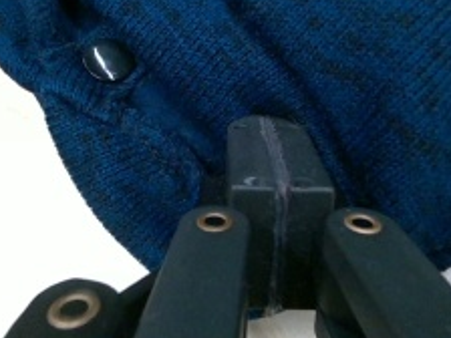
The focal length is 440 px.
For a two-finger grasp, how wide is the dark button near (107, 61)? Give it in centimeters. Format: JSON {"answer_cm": 1.1}
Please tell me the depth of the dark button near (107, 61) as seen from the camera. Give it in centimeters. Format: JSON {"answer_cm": 9.8}
